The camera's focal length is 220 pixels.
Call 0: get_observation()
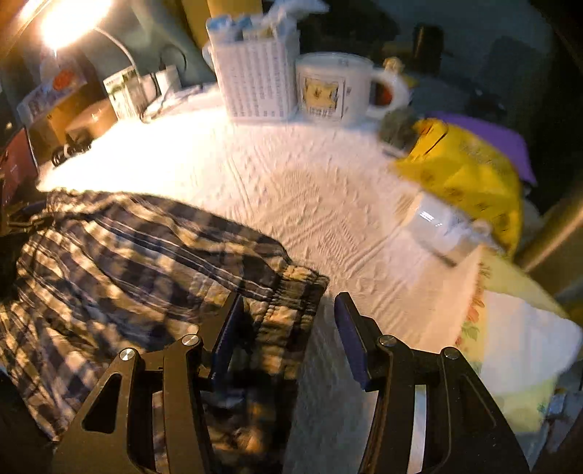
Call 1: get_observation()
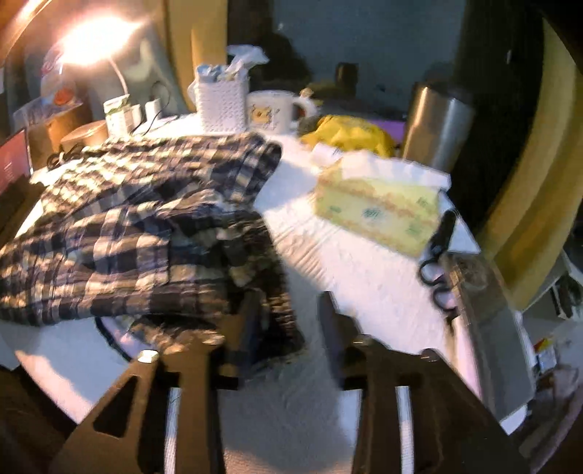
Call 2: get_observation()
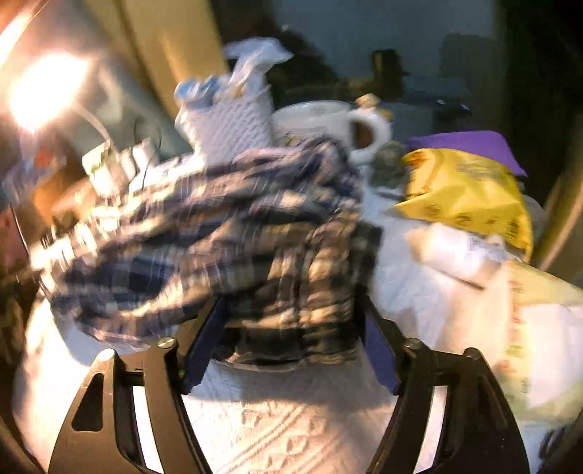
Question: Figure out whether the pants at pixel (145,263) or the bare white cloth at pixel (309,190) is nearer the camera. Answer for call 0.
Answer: pants

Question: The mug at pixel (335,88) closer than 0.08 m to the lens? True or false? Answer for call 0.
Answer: False.

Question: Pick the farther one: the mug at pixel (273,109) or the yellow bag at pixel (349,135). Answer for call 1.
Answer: mug

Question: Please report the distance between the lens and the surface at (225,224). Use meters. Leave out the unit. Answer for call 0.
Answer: 0.161

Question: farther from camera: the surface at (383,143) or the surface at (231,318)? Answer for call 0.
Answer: surface at (383,143)

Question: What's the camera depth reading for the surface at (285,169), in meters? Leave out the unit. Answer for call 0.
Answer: 0.217

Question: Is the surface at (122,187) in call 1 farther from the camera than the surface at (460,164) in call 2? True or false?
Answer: True.

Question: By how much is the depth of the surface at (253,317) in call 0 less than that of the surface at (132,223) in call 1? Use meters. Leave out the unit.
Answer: 0.061

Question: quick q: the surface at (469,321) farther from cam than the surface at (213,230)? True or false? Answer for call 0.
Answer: False.

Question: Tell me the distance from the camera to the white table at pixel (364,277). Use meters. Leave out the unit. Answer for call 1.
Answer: 0.183

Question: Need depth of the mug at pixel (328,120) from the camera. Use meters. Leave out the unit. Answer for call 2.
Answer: 0.223

